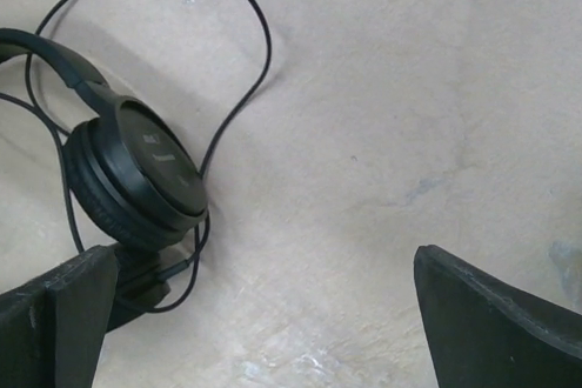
Input: Would you agree or disagree that, from the camera's view, the black headphones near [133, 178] are not on the gripper's right? Return JSON.
Output: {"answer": "agree"}
Input: Would a rightward sideways sweep of the gripper, in the camera's view, be the direction that could clip the black headphones? Return JSON.
Output: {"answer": "no"}
Input: From the camera's view, which way would the ear cup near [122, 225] have to be slid to move it away from the gripper, right or left? Return JSON.
Output: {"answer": "left"}
